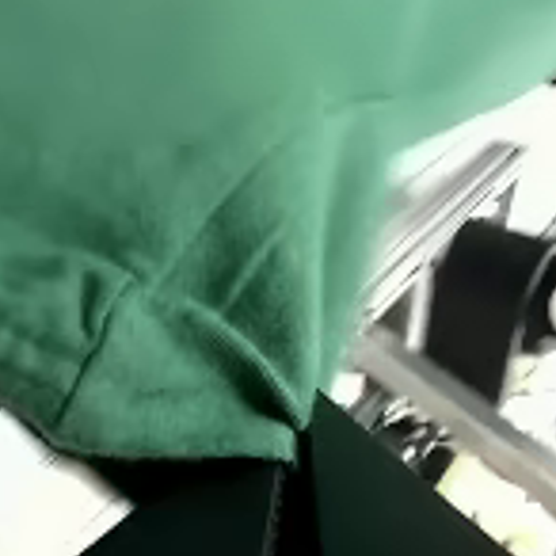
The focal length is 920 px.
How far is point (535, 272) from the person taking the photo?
0.649 metres

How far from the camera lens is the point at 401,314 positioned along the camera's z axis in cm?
65.3

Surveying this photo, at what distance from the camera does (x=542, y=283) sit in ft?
2.143

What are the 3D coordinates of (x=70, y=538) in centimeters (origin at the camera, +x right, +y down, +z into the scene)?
(-9.0, 11.4, 39.9)

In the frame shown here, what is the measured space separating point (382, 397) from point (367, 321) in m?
0.136

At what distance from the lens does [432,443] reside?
0.839 meters

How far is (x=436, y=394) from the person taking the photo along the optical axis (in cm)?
50.5

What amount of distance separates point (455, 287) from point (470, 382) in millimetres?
77

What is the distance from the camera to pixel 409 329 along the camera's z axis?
674mm

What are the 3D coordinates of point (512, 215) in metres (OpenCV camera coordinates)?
(0.224, -0.060, 0.871)

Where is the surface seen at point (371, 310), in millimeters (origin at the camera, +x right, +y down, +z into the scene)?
(60, 21, 587)

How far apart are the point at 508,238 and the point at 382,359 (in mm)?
197

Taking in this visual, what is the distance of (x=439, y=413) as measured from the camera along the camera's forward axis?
501mm

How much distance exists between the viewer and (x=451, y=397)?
19.86 inches

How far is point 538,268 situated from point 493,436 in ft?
0.678

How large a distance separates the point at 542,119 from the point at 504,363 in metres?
0.304

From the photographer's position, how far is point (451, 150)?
0.678m
